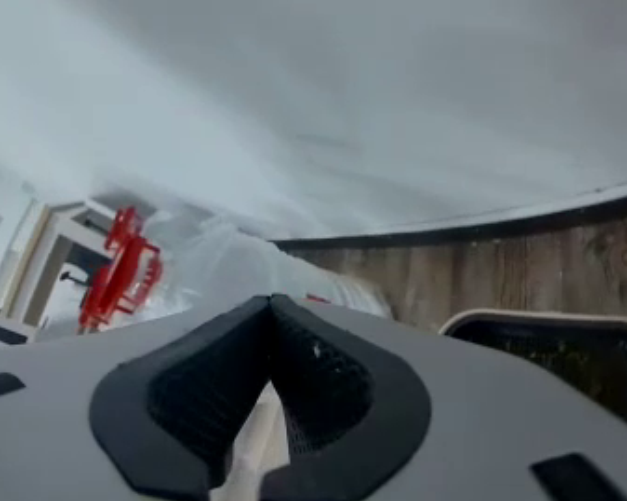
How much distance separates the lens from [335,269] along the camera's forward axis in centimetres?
73.0

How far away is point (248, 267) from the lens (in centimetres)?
42.9

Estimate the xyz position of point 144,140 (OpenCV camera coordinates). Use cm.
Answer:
(-30.9, -18.6, 42.6)

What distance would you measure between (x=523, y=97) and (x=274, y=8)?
25.1cm

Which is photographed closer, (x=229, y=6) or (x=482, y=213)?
(x=229, y=6)

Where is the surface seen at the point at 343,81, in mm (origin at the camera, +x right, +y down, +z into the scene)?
(35, -164, 246)

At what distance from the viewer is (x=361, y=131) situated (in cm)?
31.8

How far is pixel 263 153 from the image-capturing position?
40.5 cm

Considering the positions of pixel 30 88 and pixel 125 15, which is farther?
pixel 30 88

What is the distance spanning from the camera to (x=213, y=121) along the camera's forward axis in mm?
346

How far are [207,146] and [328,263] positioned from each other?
444 millimetres

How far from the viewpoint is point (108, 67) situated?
0.255 meters

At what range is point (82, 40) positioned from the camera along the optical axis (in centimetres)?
20.7

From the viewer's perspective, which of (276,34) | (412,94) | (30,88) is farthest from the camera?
(30,88)

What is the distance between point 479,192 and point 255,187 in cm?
38.1

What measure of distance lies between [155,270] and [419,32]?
0.412m

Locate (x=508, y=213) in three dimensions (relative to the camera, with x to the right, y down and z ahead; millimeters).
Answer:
(315, -41, 424)

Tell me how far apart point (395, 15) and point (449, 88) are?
9.5 centimetres

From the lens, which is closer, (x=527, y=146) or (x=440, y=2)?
(x=440, y=2)

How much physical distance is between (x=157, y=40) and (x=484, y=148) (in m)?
0.398

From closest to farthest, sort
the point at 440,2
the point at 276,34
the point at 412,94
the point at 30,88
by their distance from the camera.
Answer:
the point at 440,2, the point at 276,34, the point at 412,94, the point at 30,88

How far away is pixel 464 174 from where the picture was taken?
0.360 meters

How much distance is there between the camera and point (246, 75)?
25.4cm
